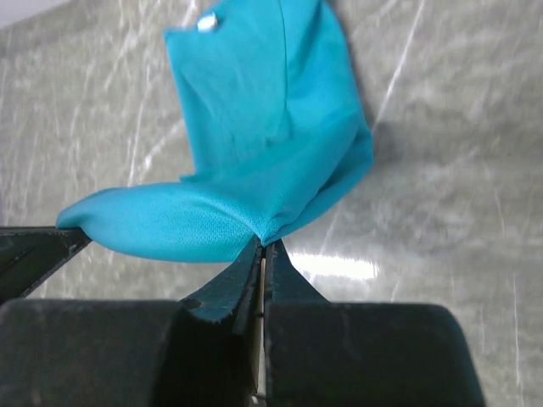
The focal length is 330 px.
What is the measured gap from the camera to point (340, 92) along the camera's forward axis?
0.294m

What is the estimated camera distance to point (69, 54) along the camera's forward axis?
492 mm

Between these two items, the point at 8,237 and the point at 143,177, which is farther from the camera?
the point at 143,177

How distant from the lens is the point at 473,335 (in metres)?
0.270

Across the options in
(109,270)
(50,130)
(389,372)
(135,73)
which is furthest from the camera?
(50,130)

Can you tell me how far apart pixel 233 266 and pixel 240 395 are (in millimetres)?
38

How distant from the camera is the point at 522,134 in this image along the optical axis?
0.812 feet

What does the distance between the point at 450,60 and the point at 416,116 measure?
0.049m

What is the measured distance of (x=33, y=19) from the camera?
527 millimetres

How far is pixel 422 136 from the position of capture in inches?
10.99

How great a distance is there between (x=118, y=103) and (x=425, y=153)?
39.1 centimetres

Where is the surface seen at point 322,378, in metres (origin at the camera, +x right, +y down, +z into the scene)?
(0.004, 0.016, 0.029)

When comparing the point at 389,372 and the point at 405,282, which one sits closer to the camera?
the point at 389,372

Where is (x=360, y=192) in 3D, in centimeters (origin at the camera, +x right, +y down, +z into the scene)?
(7.5, -0.8, 30.6)

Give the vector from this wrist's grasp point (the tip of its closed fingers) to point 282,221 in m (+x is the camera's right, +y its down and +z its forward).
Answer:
(0.007, -0.010, 0.000)

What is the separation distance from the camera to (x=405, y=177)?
0.287 m

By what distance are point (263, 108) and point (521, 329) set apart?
292 millimetres

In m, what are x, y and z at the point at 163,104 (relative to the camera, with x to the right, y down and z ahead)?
(-0.143, -0.120, 0.411)

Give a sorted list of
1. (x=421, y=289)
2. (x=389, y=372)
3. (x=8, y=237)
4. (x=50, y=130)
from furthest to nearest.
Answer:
(x=50, y=130) > (x=421, y=289) > (x=8, y=237) > (x=389, y=372)

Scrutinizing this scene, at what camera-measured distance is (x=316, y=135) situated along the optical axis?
0.292 meters

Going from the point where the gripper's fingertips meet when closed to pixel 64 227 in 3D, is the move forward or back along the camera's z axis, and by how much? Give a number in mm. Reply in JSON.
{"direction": "forward", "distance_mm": 104}

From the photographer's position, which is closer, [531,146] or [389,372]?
[389,372]

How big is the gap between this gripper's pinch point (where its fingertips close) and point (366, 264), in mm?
185

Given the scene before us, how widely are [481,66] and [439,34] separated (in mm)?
43

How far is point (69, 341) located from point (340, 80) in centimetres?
30.0

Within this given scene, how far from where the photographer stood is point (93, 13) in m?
0.461

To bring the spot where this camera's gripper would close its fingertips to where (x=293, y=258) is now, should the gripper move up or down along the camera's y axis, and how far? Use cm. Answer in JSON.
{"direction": "down", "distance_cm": 3.9}
